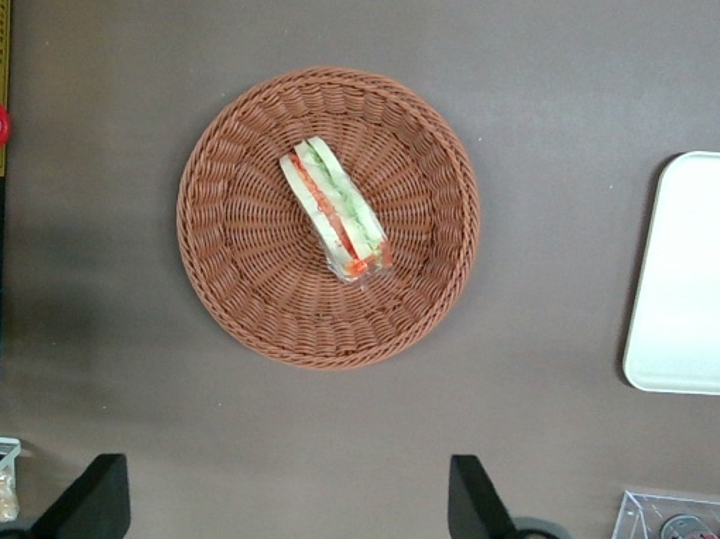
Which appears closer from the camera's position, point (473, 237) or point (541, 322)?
point (473, 237)

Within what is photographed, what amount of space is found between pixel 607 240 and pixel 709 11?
23.8 centimetres

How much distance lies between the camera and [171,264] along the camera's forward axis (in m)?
0.58

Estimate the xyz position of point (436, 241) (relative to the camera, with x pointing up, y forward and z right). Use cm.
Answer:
(2.8, 57.2, 7.9)

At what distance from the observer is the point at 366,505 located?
652 millimetres

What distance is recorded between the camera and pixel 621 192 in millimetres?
593

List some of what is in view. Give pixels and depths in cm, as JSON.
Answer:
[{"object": "tray", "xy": [710, 275], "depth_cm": 61.2}, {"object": "sandwich", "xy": [333, 208], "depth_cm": 49.3}, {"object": "basket", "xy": [246, 254], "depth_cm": 57.6}]

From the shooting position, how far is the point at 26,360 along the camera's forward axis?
59.7cm

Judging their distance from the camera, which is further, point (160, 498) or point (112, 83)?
point (160, 498)

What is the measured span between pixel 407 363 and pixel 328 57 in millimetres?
336

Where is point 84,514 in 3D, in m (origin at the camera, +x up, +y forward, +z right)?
(-0.054, 0.116, -0.061)

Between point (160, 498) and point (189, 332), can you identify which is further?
point (160, 498)

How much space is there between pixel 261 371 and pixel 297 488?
0.15m

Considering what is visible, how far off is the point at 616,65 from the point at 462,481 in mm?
556

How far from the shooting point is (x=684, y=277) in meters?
0.61

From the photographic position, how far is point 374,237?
0.48 meters

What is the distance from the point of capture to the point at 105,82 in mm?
546

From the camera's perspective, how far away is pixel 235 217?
0.57 meters
